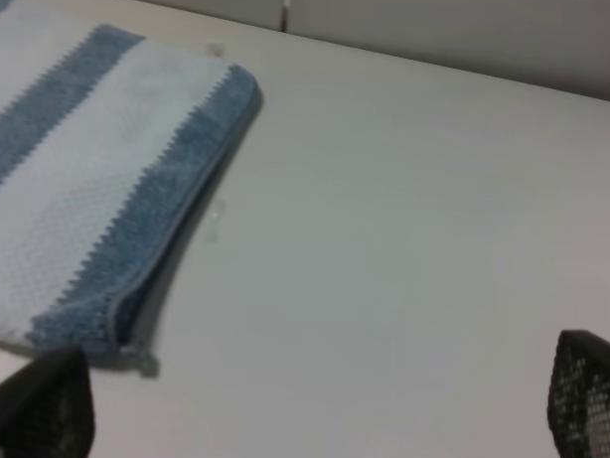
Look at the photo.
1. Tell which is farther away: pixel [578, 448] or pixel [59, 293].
pixel [59, 293]
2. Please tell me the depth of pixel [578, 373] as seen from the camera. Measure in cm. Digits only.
10.5
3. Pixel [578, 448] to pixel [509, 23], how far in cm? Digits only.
61.1
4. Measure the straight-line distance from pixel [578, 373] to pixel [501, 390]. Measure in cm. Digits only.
33.7
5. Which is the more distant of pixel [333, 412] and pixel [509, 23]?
pixel [509, 23]
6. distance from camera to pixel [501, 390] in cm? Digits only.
41.9
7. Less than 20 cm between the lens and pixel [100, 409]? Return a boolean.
False
